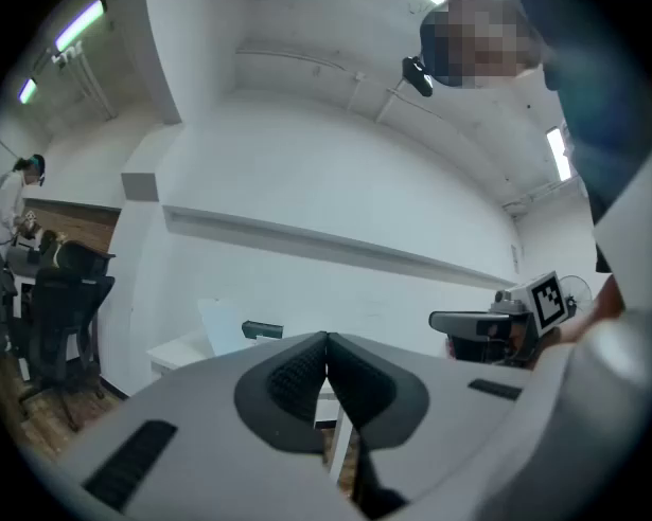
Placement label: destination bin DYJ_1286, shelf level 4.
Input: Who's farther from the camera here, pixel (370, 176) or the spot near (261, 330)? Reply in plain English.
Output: Pixel (370, 176), by depth.
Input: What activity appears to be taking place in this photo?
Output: Handling or setting up a hand-held gripper
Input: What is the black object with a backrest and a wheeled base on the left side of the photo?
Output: It is an office chair.
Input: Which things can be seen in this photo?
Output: Gripper fingers, office chair, people, ceiling lights, white walls, marker-bearing device
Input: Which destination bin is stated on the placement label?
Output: The stated destination bin is DYJ_1286.
